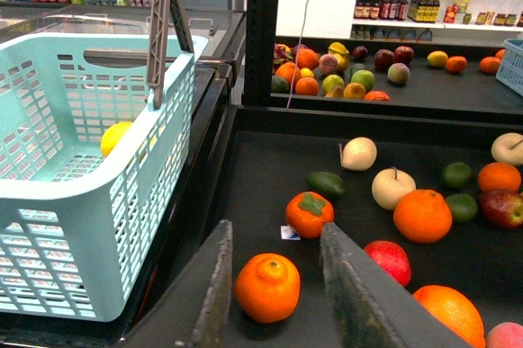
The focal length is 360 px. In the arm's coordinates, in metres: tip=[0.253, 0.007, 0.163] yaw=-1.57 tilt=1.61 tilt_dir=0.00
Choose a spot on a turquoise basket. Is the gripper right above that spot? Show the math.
Turquoise basket: at (58, 220)
Spot straight below the gripper: below the picture
Gap right in the picture ≈ -0.127 m
Gap up in the picture ≈ 0.110 m
Picture right, in the arm's axes = (cos(yaw), sin(yaw)) = (cos(-1.57), sin(-1.57)) = (0.001, -1.000)
Picture up, in the arm's axes = (-sin(yaw), cos(yaw)) = (1.000, 0.001)
Move = gap right × picture right + gap up × picture up = -0.127 × (0.001, -1.000) + 0.110 × (1.000, 0.001) = (0.110, 0.127) m
New position = tip + move = (0.253, 0.007) + (0.110, 0.127) = (0.363, 0.134) m
Distance to move = √(0.110² + 0.127²) = 0.168 m
Lined up (within 0.02 m)? 0.168 ≥ 0.02, so no
